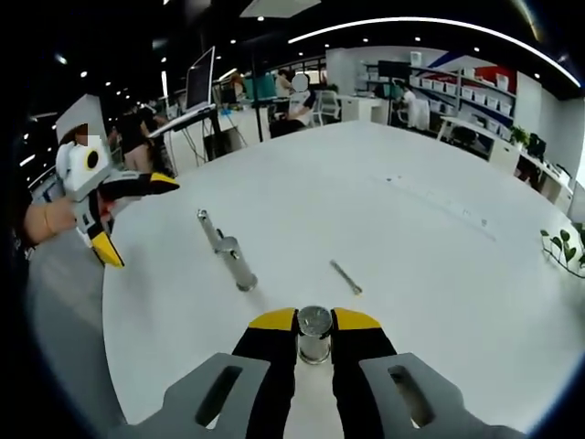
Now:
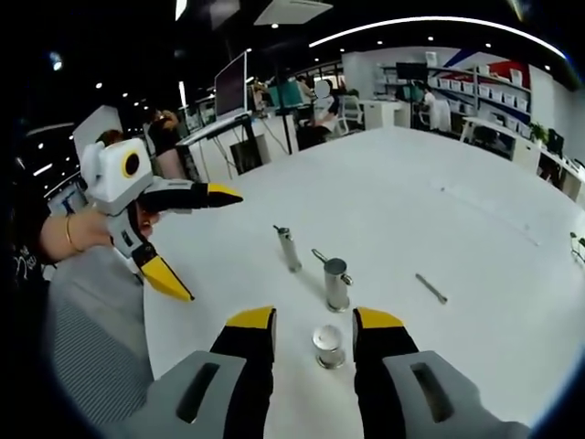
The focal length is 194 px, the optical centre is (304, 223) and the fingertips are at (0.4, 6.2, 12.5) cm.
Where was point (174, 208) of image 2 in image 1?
[127, 195]
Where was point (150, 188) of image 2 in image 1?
[108, 179]
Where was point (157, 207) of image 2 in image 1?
[114, 195]
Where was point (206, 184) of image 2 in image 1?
[151, 174]
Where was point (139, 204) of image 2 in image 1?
[99, 192]
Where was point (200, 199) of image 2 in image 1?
[147, 187]
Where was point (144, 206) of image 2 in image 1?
[104, 194]
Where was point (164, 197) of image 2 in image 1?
[119, 186]
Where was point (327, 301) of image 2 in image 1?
[236, 281]
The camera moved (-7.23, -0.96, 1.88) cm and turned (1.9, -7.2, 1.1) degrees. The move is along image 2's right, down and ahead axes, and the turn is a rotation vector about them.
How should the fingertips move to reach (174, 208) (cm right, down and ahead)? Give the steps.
In image 1: (127, 195)
Lens distortion: too large to triangulate
Depth ~ 20.0 cm
Right of the camera ~ -16.1 cm
Down from the camera ~ -1.9 cm
From the fingertips = (right, down, depth) - fingertips = (-16.1, -1.9, 20.0) - (0.4, 6.2, 12.5) = (-16.5, -8.1, 7.5) cm
Would the fingertips close on that exact spot? no
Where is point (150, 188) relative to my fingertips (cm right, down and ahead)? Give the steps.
In image 1: (108, 179)
Lens distortion: too large to triangulate
Depth ~ 17.1 cm
Right of the camera ~ -18.0 cm
Down from the camera ~ -4.1 cm
From the fingertips = (right, down, depth) - fingertips = (-18.0, -4.1, 17.1) - (0.4, 6.2, 12.5) = (-18.4, -10.3, 4.6) cm
Would the fingertips close on that exact spot? no
